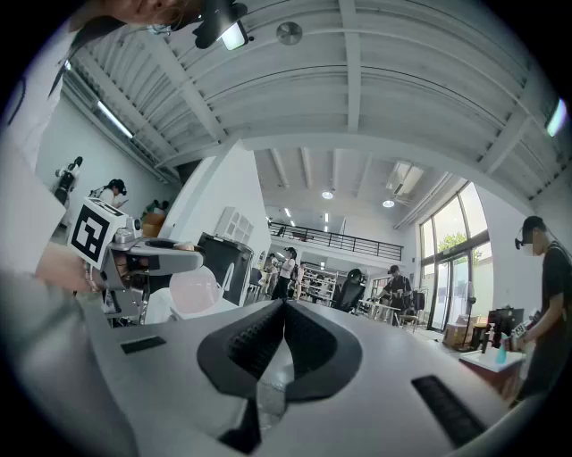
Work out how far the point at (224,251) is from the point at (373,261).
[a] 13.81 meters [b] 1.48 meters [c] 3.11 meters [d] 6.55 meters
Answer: d
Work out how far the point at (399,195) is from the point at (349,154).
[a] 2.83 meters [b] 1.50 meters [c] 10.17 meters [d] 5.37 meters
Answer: a
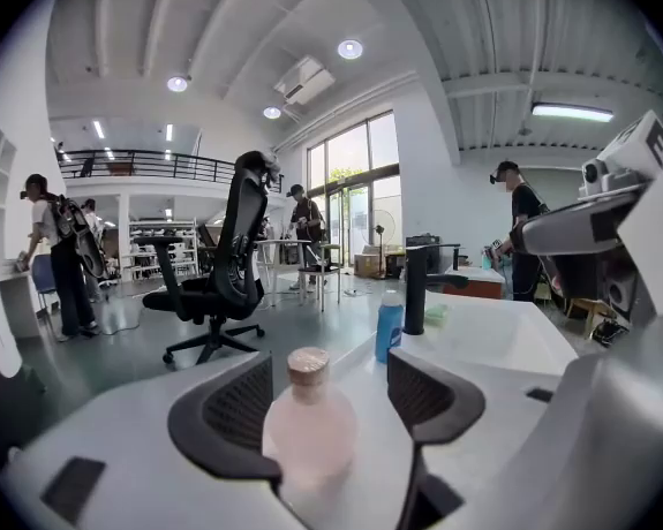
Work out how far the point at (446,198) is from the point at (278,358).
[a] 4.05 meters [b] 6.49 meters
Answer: a
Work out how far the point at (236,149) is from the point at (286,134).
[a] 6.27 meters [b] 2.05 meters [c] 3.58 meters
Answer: b
